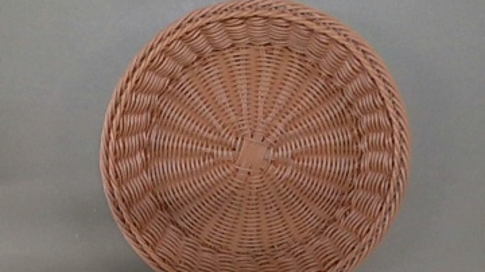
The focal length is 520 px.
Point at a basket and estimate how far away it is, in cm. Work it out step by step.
Pixel: (255, 139)
Endpoints: (101, 150), (408, 150)
Size in the image = 408 - 101 = 307 px
Actual size: about 28.9 cm
Depth = focal length * actual size / size in the image = 520 * 28.9 / 307 = 49.0 cm
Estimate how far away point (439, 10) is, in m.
0.515
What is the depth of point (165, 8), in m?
0.522
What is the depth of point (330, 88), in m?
0.519
